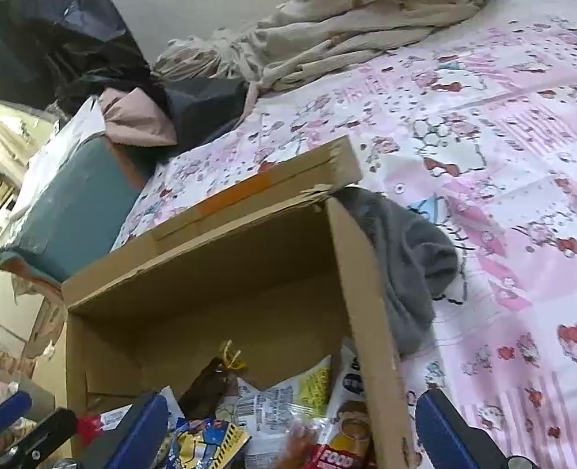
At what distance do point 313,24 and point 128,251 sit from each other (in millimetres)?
750

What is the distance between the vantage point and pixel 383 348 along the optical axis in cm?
19.7

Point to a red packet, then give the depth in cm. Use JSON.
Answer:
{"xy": [340, 454], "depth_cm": 18.6}

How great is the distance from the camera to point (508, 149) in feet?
1.12

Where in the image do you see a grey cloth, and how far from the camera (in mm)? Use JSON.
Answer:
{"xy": [412, 267], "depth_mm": 277}

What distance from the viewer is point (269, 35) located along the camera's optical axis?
0.92 meters

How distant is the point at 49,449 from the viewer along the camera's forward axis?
0.14 m

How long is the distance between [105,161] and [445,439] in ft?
3.05

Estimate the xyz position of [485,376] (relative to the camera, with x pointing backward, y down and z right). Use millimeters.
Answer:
(-217, 98, 147)

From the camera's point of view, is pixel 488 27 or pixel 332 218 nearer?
pixel 332 218

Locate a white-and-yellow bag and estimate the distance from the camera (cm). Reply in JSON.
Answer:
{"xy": [305, 382], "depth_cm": 23.1}

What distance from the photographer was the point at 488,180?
1.073ft

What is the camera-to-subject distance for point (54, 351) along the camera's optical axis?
1741 millimetres

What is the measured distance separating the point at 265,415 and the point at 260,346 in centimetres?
8.3

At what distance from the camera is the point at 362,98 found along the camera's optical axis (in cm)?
60.9

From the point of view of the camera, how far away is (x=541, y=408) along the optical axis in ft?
0.57

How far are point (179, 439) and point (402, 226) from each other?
0.26 meters

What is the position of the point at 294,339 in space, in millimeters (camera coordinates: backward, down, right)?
(-284, 86, 5)

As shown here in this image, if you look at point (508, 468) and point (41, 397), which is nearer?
point (508, 468)

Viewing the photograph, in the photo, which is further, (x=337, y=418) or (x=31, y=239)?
(x=31, y=239)
